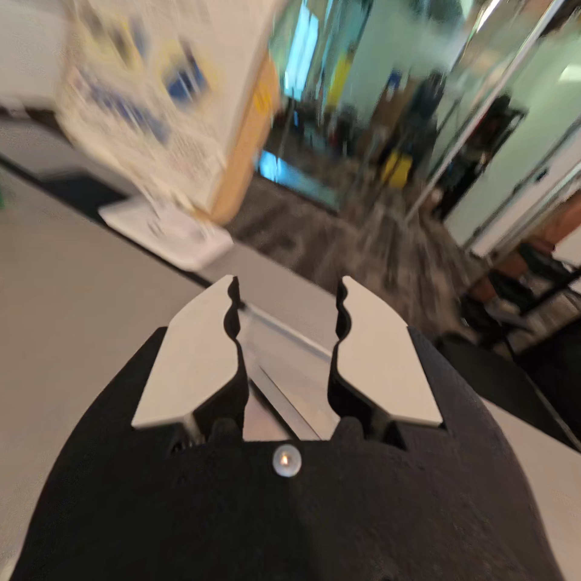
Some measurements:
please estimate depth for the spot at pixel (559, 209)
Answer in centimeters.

The depth is 199.8 cm.

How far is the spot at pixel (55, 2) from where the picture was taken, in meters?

The spot at pixel (55, 2) sits about 2.068 m away.

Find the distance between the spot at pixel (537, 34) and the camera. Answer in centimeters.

The spot at pixel (537, 34) sits about 236.0 cm away.

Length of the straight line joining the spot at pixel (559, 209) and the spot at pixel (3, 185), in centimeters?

Looks like 318.1 cm.

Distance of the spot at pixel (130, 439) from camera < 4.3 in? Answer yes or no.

Yes

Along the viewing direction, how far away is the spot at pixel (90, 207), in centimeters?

Maybe 50.2 cm.

